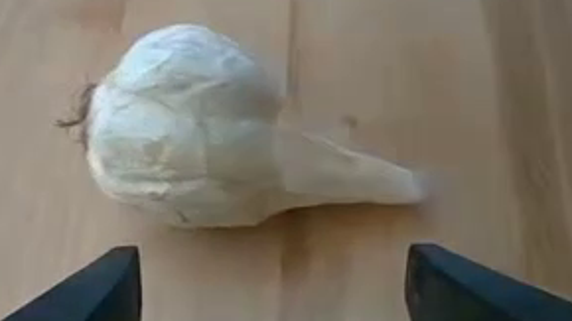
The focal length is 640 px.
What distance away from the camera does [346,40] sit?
162 mm

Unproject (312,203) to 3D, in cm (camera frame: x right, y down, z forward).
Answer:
(0.5, 0.9, 13.1)

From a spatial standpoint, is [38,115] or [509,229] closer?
[509,229]

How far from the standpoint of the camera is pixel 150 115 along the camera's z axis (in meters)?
0.12

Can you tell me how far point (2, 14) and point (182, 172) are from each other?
0.347ft

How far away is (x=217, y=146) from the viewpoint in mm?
117

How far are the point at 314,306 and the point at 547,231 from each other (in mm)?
48

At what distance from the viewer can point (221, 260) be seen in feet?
0.44

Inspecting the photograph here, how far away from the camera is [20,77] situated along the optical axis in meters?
0.17

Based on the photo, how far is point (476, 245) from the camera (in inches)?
5.15

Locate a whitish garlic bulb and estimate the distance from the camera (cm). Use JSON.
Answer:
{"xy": [178, 130], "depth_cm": 11.6}

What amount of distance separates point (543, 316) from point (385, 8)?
0.339 feet

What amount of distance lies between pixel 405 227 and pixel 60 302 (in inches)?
3.01

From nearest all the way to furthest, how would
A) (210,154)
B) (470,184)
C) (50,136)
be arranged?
(210,154) < (470,184) < (50,136)

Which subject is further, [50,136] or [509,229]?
[50,136]

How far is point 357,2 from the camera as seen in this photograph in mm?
168

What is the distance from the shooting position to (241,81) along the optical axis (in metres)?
0.12

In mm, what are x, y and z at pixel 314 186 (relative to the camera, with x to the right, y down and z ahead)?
(5, 5, 127)
